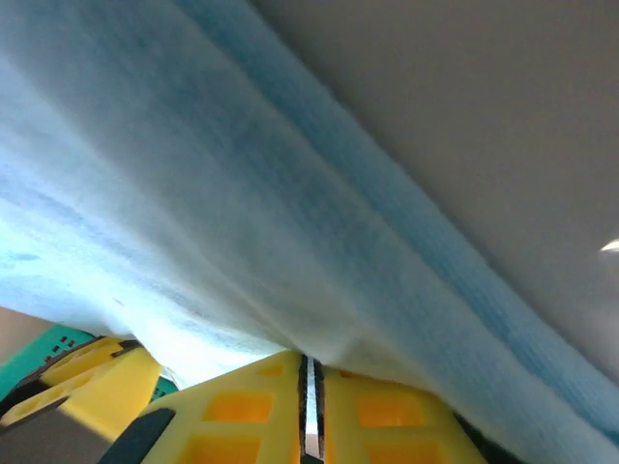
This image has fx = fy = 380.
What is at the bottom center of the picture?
Yellow and black gripper fingers
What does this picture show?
It shows a close-up of light blue fabric next to yellow and black gripper fingers, with a grey surface behind.
How far away from the viewer does the t-shirt at (x=242, y=193) sit? (in mm)
59 mm
Is pixel (x=291, y=327) nearer to the point the photo was taken from than pixel (x=299, y=194)?
no
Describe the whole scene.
A pale blue cloth stretches diagonally across the view, brightly lit on the left, with a plain grey surface at the upper right. Yellow gripper fingers with black edges reach in from the bottom. Another yellow piece and something teal can be seen at the lower left.
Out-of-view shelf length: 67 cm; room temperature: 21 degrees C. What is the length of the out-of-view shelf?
The out-of-view shelf is 67 cm long.
